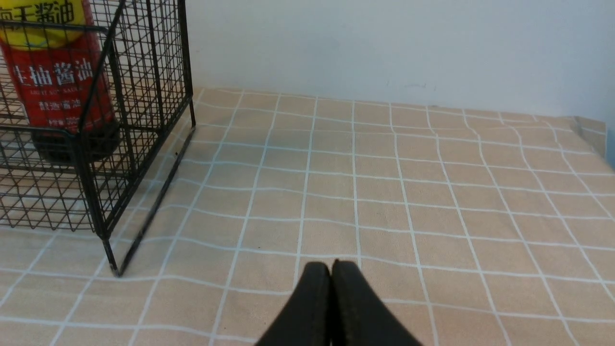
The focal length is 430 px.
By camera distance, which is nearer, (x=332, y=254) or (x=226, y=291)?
(x=226, y=291)

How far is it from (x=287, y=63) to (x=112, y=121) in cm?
27.5

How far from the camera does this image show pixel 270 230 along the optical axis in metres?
0.374

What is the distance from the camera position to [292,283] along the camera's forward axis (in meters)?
0.328

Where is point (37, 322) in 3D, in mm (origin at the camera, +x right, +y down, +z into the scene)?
(-182, 92, 285)

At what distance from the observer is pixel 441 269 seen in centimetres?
35.0

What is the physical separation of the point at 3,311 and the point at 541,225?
435 mm

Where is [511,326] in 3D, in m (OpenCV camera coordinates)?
(0.137, 0.102, 0.309)

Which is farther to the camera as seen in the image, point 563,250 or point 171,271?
point 563,250

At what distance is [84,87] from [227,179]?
0.152 m

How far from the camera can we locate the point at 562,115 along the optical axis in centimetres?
59.9

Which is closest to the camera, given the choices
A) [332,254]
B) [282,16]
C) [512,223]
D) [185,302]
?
[185,302]

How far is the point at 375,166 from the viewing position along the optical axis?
1.533 ft

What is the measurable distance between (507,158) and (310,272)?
453mm

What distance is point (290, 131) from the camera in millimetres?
517

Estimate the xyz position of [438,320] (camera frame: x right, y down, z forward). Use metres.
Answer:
(0.086, 0.098, 0.309)

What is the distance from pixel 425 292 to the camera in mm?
330

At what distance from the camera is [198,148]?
47.0cm

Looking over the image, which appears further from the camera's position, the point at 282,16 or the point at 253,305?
the point at 282,16

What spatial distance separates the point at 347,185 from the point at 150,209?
0.611 feet

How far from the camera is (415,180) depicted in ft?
1.481

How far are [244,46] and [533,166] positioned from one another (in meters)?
0.379

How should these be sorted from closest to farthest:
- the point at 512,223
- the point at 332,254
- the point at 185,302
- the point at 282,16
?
the point at 185,302 < the point at 332,254 < the point at 512,223 < the point at 282,16
